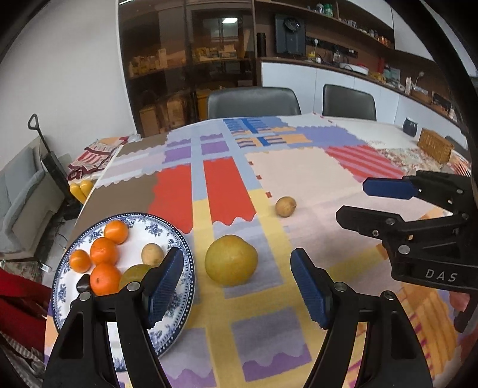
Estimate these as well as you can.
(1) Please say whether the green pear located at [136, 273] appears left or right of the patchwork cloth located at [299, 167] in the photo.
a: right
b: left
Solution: b: left
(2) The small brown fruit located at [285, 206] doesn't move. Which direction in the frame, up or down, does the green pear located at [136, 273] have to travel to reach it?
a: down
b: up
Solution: b: up
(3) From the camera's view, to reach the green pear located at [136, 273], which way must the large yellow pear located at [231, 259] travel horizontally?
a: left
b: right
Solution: a: left
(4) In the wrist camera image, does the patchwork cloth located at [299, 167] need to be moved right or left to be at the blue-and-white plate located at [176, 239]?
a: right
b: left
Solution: b: left
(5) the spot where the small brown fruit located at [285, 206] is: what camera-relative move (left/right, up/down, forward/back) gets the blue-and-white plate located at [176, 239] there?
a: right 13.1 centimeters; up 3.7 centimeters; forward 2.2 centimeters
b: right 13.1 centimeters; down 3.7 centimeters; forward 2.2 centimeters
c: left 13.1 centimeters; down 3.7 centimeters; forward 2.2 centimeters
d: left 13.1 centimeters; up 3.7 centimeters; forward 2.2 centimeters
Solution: a: right 13.1 centimeters; up 3.7 centimeters; forward 2.2 centimeters
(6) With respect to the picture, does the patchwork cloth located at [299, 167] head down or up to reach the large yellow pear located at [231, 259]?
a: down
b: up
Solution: a: down
